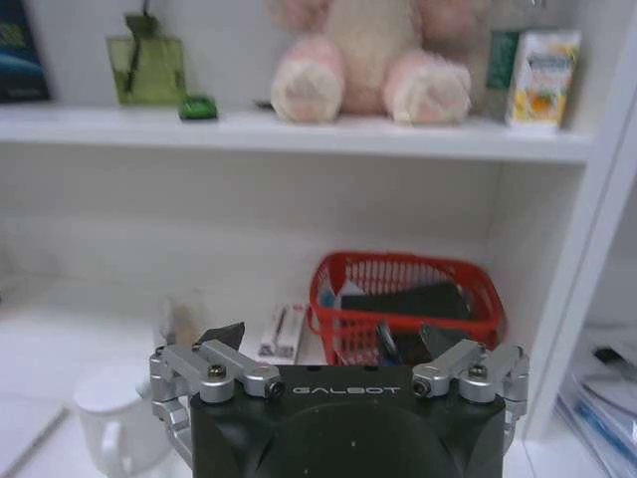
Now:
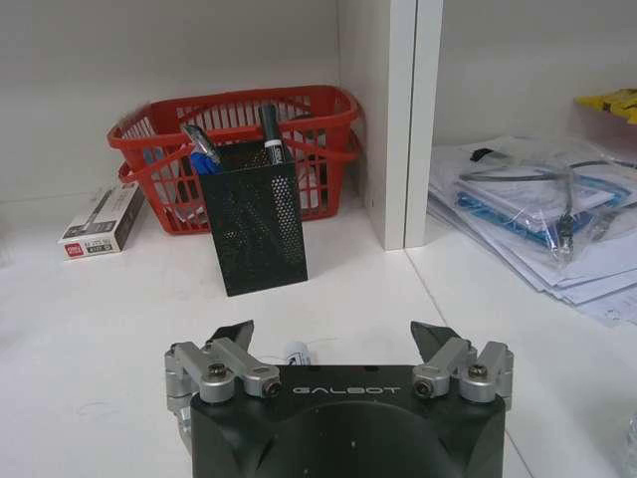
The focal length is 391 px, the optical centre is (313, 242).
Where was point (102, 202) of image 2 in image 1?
[280, 322]
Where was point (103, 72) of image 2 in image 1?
[300, 224]
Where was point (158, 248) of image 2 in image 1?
hidden
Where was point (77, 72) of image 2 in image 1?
[282, 221]
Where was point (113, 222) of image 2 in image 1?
[292, 349]
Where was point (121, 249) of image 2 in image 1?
hidden
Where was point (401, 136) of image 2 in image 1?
[539, 368]
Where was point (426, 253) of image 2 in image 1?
[543, 452]
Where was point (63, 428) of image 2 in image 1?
out of view
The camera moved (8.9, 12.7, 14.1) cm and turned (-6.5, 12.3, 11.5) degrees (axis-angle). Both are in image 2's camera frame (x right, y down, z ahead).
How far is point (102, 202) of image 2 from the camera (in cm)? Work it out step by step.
Same point in image 1: (280, 322)
Lens distortion: small
With the camera's turn undone = (280, 322) rotated by (6.5, -12.3, -11.5) degrees = (207, 292)
Parallax in x = 207 - 102 = 105 px
Pixels from centre = 207 - 313 = -106 px
Depth = (focal length · move right - pixels from centre · move ahead) / parallax = (391 · 8.9 - (-106) · 14.1) / 105 = (3479.9 - (-1494.6)) / 105 = 4974.5 / 105 = 47.4 cm
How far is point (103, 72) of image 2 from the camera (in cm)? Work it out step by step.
Same point in image 1: (300, 224)
Lens distortion: small
With the camera's turn undone = (300, 224) rotated by (6.5, -12.3, -11.5) degrees = (206, 190)
Parallax in y = 190 - 72 = 118 px
Pixels from centre = 190 - 242 = -52 px
Depth = (focal length · move down - pixels from centre · move ahead) / parallax = (391 · 12.7 - (-52) · 14.1) / 118 = (4965.7 - (-733.2)) / 118 = 5698.9 / 118 = 48.3 cm
